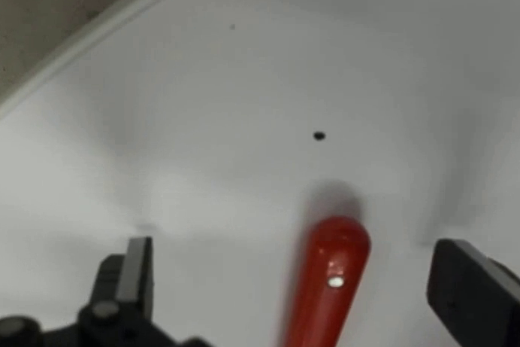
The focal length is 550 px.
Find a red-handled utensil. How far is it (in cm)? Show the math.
Location: (325, 315)
Endpoints: (293, 294), (350, 306)
Span in the image = √((350 − 293)² + (306 − 294)²) = 58 px
Physical span ≈ 1.7 cm
Distance from the camera = focal length × physical span ÷ span in the image = 550 × 1.7 ÷ 58 = 16.1 cm
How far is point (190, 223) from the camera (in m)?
0.16
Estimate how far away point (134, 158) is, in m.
0.15
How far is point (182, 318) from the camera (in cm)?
18.5
